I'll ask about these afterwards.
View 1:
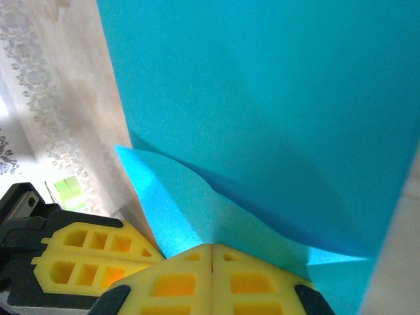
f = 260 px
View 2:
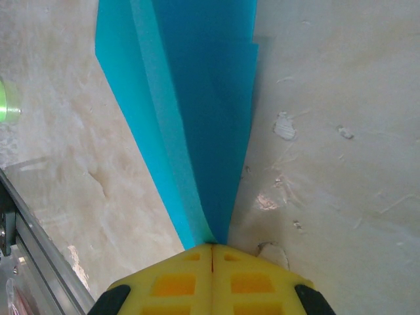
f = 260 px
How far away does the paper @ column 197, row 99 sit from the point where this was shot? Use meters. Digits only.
0.081
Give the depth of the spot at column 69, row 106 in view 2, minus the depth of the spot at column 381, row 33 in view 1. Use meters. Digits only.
0.134
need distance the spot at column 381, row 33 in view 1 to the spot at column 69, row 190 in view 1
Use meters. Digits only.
0.365
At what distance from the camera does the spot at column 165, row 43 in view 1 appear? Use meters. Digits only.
0.073
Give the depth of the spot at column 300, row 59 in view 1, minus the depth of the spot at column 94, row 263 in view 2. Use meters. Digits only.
-0.120
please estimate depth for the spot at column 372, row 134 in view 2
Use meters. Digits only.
0.060
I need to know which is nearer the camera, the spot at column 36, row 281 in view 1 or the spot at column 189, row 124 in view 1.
spot at column 189, row 124 in view 1
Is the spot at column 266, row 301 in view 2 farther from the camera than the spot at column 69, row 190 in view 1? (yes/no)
no
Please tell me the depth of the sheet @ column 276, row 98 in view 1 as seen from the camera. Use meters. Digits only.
0.052
